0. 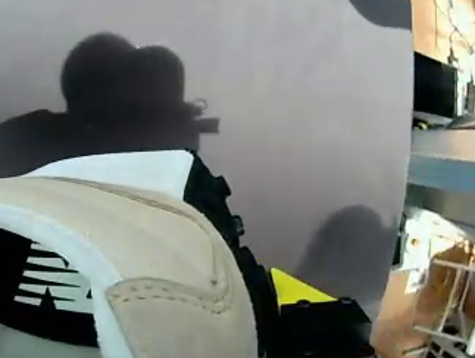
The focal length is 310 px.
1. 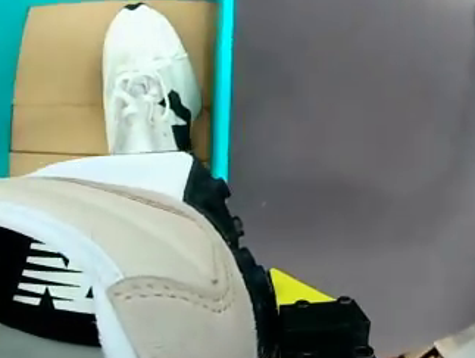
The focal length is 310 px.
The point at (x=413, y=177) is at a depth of 44.4cm.
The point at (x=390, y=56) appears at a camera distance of 41.2cm.
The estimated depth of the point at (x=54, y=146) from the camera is 35.7cm.
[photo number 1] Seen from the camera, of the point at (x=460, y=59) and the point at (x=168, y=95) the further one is the point at (x=460, y=59).
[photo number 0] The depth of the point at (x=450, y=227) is 68.0cm.
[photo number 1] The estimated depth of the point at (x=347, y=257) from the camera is 44.3cm.
